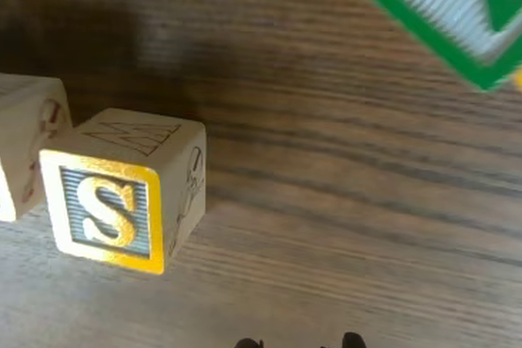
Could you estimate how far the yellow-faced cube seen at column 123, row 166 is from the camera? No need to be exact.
about 10 cm
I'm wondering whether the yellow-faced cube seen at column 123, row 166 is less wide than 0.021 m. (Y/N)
N
